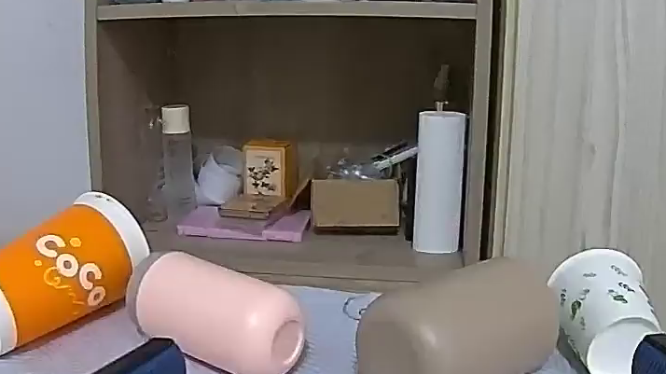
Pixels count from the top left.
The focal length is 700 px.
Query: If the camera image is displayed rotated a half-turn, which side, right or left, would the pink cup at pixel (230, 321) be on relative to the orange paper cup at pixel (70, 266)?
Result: left
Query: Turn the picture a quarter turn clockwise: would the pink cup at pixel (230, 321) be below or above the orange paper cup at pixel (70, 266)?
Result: below
